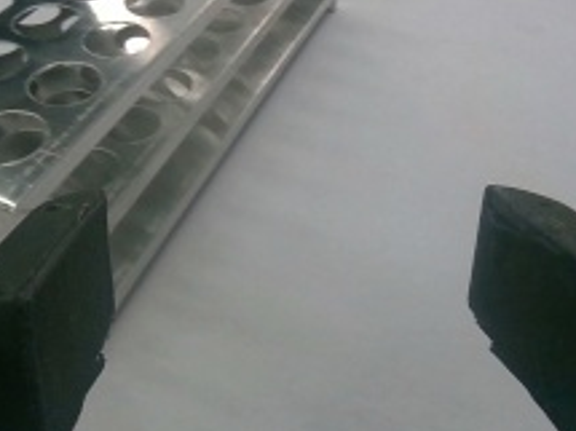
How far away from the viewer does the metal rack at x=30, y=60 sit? roughly 15.3 cm
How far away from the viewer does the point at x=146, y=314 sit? roughly 18.8 cm
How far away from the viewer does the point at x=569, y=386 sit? roughly 8.0 cm
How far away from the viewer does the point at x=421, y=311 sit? roughly 19.6 cm
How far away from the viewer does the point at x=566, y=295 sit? roughly 8.1 cm
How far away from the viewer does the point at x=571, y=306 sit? roughly 7.9 cm
